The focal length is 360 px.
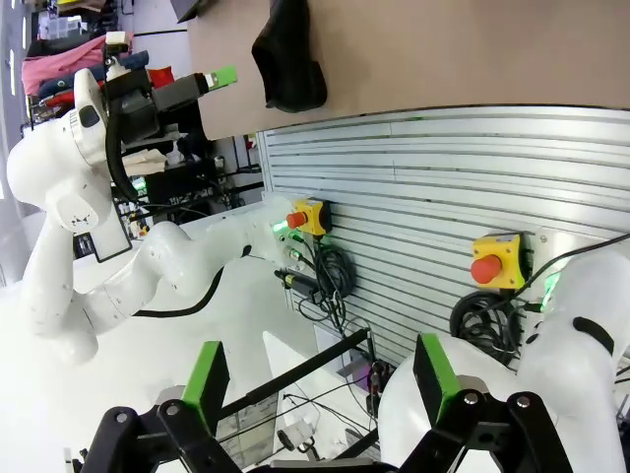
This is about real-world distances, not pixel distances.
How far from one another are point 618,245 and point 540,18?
1.061 ft

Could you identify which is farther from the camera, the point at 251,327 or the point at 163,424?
the point at 251,327

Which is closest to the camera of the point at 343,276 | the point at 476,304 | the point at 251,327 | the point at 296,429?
the point at 476,304

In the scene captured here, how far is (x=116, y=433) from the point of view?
90mm

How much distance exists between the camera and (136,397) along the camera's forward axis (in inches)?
62.31

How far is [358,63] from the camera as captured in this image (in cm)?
48.9

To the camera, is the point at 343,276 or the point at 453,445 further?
the point at 343,276

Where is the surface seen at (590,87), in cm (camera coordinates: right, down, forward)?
(27.7, -15.7, 25.8)

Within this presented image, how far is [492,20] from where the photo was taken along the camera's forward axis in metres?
0.312

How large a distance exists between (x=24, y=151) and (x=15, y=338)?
1.291 m

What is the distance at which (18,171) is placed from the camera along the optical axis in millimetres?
343

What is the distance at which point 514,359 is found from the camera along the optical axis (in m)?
0.557

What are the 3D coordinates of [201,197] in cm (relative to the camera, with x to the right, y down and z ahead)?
(-110.2, -44.4, 332.7)

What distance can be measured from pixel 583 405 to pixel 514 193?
36.4cm

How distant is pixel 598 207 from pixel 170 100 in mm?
587

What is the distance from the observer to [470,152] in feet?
1.775

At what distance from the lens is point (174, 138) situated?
1.871m

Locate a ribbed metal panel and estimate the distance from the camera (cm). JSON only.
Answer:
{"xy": [443, 168], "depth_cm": 59.5}
